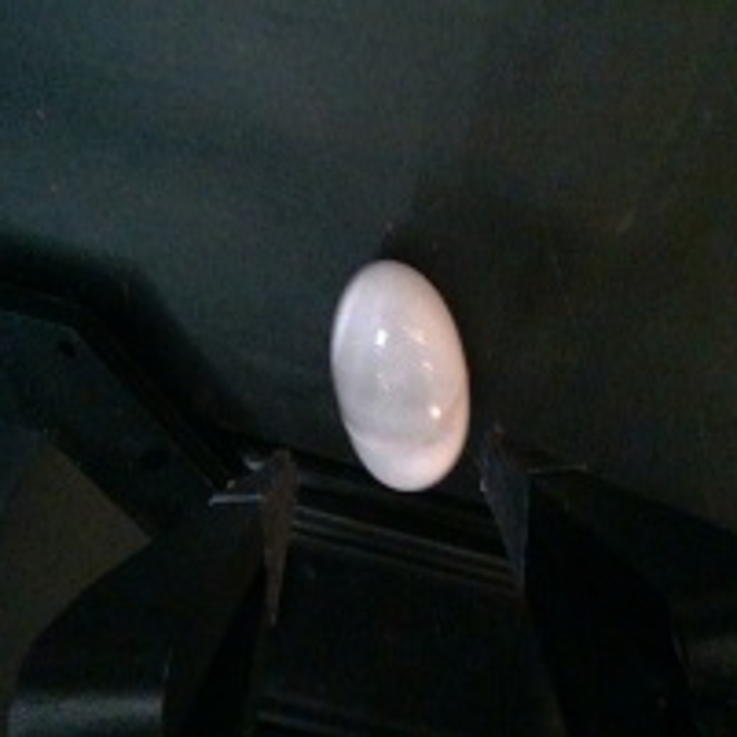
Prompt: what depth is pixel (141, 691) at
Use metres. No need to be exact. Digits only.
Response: 0.07

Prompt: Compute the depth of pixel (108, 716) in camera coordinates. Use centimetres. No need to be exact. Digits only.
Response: 7

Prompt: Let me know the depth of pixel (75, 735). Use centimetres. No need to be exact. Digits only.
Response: 7

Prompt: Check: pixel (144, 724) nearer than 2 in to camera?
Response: No.

